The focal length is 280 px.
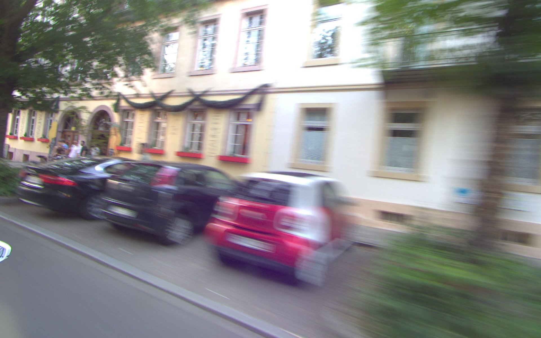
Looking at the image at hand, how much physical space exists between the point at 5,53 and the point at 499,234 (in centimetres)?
1089

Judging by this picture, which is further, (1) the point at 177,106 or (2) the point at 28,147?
(2) the point at 28,147

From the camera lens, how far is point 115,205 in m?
5.03

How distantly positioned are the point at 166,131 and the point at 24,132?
1448 cm

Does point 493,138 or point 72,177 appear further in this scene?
point 72,177

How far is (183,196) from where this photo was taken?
511 cm

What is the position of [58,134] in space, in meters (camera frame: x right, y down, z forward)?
(-13.63, -2.59, 17.78)

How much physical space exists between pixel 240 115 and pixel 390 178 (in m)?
6.69

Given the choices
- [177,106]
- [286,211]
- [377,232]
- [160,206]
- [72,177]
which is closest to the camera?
[286,211]

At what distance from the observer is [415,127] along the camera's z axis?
27.7 ft

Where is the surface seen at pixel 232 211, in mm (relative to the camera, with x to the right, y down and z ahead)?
(-590, 511, 4178)

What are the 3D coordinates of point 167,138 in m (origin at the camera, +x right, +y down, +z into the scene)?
(-4.88, -1.73, 13.07)

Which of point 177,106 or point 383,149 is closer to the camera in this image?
point 383,149

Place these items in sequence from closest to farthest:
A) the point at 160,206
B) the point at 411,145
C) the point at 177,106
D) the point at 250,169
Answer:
the point at 160,206
the point at 411,145
the point at 250,169
the point at 177,106

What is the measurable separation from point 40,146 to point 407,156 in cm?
2220

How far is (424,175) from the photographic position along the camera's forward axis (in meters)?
8.11

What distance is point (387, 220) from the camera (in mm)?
8613

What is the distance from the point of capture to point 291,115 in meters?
10.2

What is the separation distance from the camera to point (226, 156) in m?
11.4

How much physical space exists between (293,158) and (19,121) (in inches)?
887

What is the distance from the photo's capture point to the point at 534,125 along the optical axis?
260cm

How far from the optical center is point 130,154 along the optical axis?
1428 centimetres

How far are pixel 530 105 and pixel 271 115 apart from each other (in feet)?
28.1
